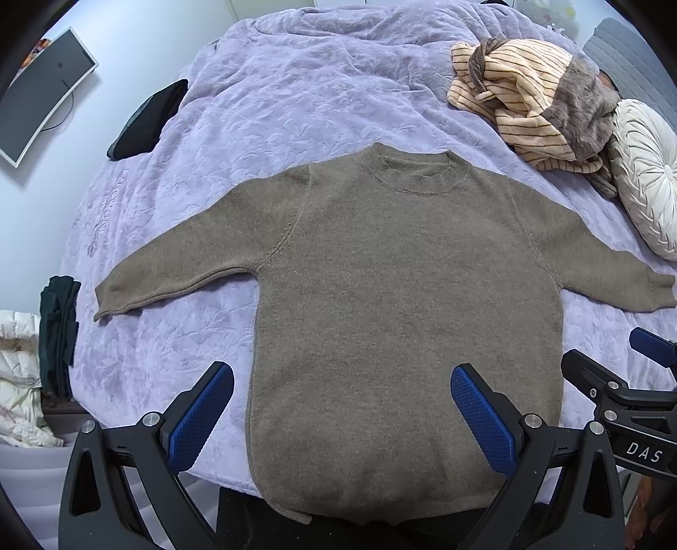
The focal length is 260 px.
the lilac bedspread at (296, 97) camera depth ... 0.44 meters
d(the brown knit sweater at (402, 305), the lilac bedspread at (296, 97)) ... 0.48 meters
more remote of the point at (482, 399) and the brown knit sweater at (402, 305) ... The brown knit sweater at (402, 305)
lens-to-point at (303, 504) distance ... 0.24 meters
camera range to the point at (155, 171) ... 0.42 meters
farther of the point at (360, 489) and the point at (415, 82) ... The point at (415, 82)
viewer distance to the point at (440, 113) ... 0.40 meters
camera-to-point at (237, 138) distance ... 0.42 meters
